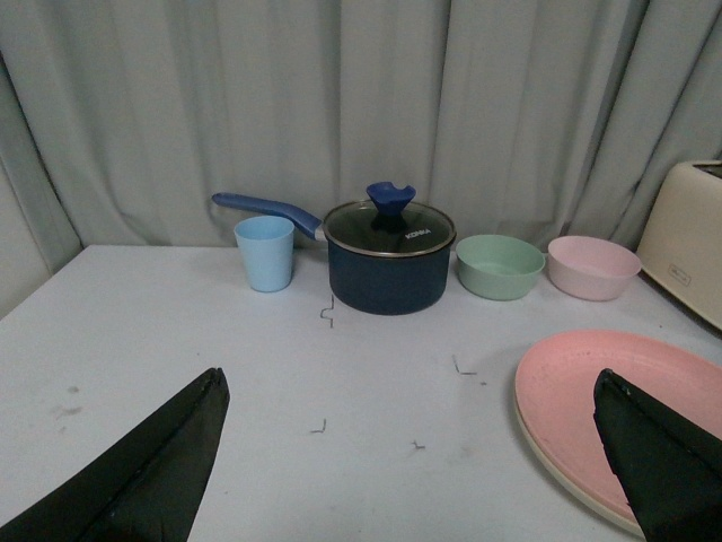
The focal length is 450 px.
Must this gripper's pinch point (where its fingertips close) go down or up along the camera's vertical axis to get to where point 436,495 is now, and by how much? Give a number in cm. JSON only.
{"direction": "down", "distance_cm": 15.2}

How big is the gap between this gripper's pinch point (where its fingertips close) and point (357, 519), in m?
0.287

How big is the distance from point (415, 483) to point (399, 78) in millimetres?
459

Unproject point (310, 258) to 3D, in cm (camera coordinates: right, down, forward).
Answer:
(-7.9, -3.1, 71.9)

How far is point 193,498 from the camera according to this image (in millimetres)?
86

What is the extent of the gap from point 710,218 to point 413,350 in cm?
40.3

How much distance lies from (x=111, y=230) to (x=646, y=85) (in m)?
0.792

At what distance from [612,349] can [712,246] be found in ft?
0.665

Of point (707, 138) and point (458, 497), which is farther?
point (707, 138)

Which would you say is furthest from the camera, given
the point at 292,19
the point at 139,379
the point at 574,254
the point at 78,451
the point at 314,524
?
the point at 574,254

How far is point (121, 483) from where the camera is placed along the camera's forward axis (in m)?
0.066

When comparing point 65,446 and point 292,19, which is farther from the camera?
point 292,19

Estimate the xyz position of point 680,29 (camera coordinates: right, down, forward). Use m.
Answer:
(0.380, -0.294, 0.530)

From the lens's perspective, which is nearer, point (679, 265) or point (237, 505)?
point (237, 505)

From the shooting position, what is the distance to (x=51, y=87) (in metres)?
0.563

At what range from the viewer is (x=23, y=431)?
411 millimetres

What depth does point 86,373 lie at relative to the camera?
1.582ft

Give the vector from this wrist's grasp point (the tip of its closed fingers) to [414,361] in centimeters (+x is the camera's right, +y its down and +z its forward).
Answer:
(5.1, 7.2, 39.7)

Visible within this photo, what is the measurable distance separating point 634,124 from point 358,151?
0.372 m

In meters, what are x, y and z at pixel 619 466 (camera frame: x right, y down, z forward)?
(0.053, 0.039, 0.091)

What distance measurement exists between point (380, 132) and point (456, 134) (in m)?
0.101

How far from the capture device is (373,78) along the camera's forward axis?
55.7 cm

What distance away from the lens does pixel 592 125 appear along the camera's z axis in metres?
0.595

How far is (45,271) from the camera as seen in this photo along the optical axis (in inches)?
25.61

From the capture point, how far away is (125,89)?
57.6 cm

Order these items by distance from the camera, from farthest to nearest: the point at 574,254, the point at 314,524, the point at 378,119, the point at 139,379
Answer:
the point at 574,254 > the point at 378,119 > the point at 139,379 > the point at 314,524

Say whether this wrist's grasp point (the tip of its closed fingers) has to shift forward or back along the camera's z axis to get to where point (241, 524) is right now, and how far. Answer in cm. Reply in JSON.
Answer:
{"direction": "forward", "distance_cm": 23.4}
